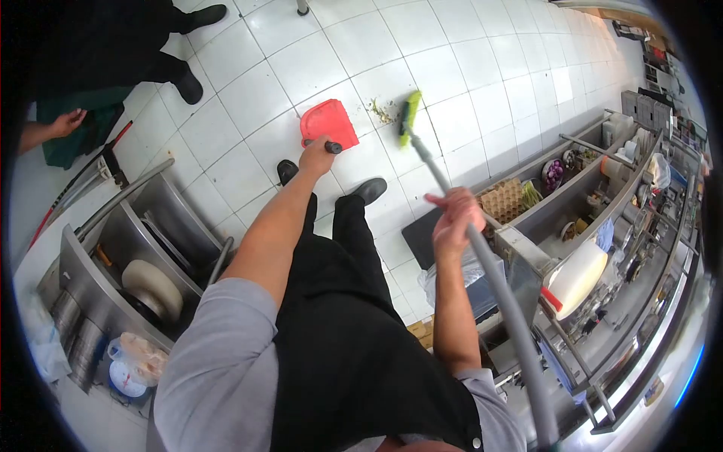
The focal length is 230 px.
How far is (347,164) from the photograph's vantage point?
1.212m

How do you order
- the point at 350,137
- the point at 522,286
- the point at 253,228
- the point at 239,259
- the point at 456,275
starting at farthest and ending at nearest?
the point at 350,137
the point at 522,286
the point at 456,275
the point at 253,228
the point at 239,259

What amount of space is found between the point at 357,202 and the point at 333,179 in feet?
0.580

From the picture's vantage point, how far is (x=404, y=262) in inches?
62.74

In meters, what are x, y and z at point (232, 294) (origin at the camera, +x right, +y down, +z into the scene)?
(-0.147, 0.074, 0.219)

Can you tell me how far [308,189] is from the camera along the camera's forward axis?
19.22 inches

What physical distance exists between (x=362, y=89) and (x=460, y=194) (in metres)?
0.910

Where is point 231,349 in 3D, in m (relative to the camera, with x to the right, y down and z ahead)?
(-0.132, 0.120, 0.177)

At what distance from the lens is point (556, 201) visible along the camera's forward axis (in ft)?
3.194

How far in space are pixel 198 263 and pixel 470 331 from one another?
51.26 inches

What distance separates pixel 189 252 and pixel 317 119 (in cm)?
99.7

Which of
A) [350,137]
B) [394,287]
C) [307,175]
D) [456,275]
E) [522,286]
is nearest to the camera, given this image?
[456,275]

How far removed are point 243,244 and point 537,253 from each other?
929mm

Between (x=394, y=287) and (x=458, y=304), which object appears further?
(x=394, y=287)

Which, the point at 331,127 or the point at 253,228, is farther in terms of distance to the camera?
the point at 331,127

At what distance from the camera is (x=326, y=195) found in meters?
1.237

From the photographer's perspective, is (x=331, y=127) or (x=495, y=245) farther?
(x=331, y=127)

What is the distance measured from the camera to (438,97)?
3.525ft

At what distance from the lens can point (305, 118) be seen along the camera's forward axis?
0.961 m

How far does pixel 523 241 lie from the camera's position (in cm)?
81.2

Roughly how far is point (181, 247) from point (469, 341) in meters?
1.406

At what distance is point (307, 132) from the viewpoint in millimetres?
1002

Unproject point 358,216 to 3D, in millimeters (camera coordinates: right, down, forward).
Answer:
(-33, -56, 1120)
